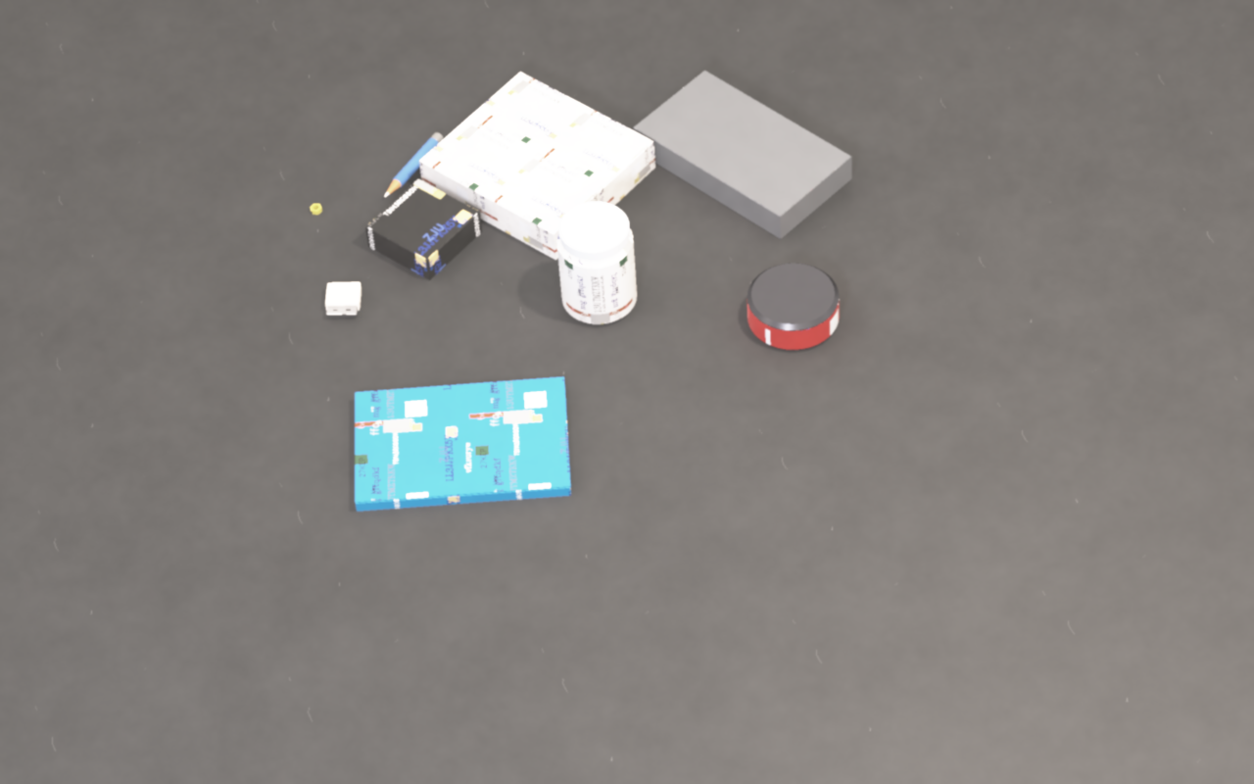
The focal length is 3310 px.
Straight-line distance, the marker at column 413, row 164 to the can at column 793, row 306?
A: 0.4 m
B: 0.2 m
A
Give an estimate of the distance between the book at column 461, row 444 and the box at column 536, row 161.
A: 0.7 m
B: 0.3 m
B
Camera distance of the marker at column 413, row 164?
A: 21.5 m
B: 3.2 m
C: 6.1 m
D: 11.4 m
B
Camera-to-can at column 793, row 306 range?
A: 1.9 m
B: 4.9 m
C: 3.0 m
C
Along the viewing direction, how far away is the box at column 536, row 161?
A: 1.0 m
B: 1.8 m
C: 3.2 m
C
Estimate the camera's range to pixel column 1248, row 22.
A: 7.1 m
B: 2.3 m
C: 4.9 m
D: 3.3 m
D
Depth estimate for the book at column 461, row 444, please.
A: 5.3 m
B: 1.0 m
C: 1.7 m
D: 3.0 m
D
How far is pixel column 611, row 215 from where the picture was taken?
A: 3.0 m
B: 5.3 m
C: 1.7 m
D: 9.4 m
A
